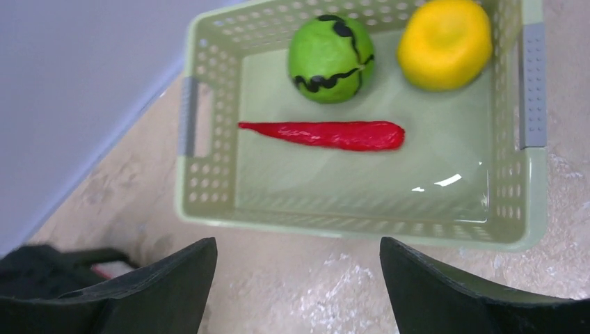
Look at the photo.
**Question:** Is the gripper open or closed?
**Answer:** It is open.

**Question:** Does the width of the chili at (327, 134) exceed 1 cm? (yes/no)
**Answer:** Yes

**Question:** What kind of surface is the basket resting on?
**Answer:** A speckled, stone-like surface.

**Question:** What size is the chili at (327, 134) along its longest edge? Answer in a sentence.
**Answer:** I'd put the chili at (327, 134) at 13.8 cm.

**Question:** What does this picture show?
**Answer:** A pale green plastic basket holds a red chili pepper, a green striped ball-shaped item like a small watermelon and a round yellow item, with dark gripper fingers in the foreground.

